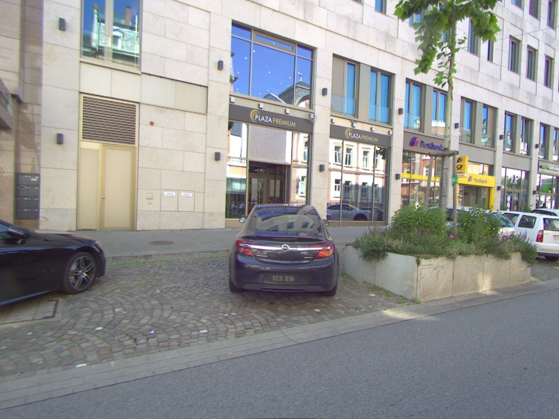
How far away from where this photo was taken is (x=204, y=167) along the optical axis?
12.9m

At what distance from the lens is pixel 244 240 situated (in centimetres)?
510

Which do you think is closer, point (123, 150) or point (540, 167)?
point (123, 150)

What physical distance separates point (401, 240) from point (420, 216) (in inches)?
31.1

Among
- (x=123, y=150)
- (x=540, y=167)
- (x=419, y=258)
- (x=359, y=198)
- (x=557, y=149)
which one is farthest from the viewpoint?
(x=359, y=198)

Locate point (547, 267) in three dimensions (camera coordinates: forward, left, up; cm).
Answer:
(935, -743, -155)

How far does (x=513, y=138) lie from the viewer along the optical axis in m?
24.0

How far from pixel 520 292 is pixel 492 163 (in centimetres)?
1930

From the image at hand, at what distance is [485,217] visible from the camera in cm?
777

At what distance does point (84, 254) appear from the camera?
5.79 m

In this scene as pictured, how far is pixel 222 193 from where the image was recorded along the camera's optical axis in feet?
43.6

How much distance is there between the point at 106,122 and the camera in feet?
37.9

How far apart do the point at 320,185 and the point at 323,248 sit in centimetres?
1090

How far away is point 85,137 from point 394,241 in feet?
32.9

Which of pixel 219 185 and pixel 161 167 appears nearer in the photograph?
pixel 161 167

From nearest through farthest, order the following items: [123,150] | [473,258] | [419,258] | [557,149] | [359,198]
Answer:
[419,258] < [473,258] < [123,150] < [557,149] < [359,198]

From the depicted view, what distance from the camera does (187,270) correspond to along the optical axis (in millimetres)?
7140

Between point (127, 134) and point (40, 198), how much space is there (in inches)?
126

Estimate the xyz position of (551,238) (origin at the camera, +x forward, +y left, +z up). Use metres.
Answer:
(10.04, -8.10, -0.83)

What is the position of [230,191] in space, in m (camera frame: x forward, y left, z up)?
(38.93, 5.53, 1.96)

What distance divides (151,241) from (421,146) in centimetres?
1553

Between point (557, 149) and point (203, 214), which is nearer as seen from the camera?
point (203, 214)

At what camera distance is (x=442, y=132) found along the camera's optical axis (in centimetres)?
751
